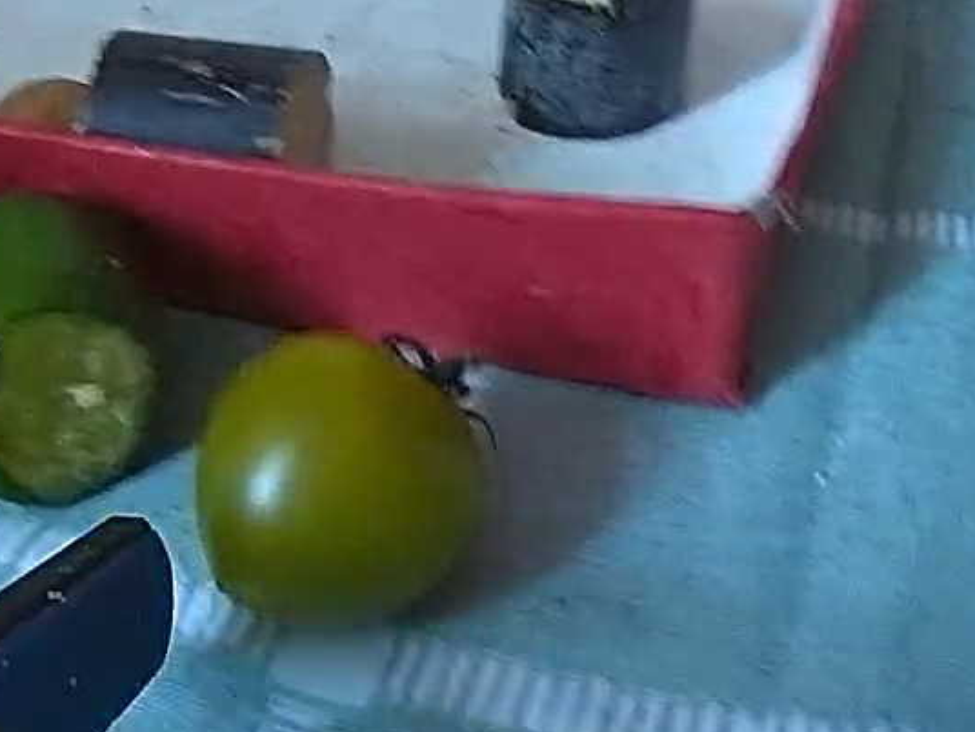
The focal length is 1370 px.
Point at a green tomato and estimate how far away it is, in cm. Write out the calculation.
Position in the image: (339, 479)
Endpoints: (197, 464), (483, 496)
Size in the image = √((483 − 197)² + (496 − 464)²) = 288 px
Actual size ≈ 3.4 cm
Distance = focal length × actual size / size in the image = 1370 × 3.4 / 288 = 16.2 cm
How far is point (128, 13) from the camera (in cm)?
28.0
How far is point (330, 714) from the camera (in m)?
0.15
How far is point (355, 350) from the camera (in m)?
0.16
